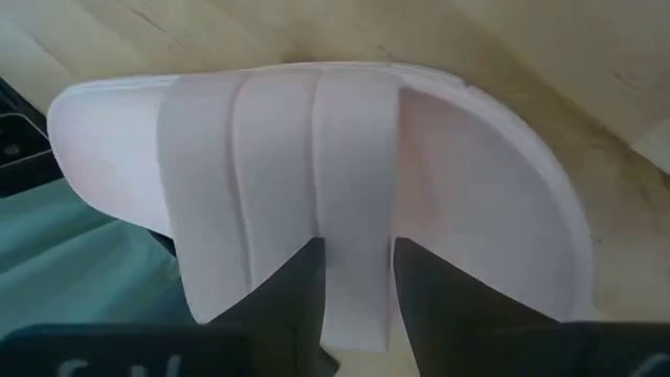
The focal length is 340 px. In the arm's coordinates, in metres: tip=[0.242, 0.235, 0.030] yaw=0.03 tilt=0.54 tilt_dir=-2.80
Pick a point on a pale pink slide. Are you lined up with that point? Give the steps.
Pale pink slide: at (315, 199)
Spot straight below the gripper: (374, 236)
Offset right in the image ≈ -0.022 m
Offset up in the image ≈ 0.010 m
Image right, in the arm's axes = (cos(yaw), sin(yaw)) = (cos(0.03), sin(0.03)) = (1.000, 0.030)
Image up, in the arm's axes = (-sin(yaw), cos(yaw)) = (-0.030, 1.000)
Move = offset right × image right + offset up × image up = -0.022 × (1.000, 0.030) + 0.010 × (-0.030, 1.000) = (-0.022, 0.009) m
Goal = tip + move = (0.242, 0.235) + (-0.022, 0.009) = (0.220, 0.244) m
Length of the move = √((-0.022)² + 0.009²) = 0.024 m
Lined up (within 0.02 m)? 0.024 ≥ 0.02, so no
